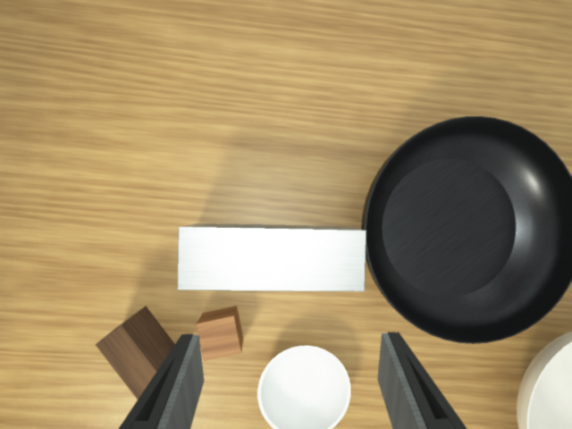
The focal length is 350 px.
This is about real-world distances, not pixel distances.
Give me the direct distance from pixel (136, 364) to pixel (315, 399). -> About 8.3 in
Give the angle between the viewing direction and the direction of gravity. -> About 4 degrees
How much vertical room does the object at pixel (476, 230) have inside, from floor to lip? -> About 2.1 in
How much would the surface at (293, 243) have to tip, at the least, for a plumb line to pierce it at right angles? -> About 0 degrees
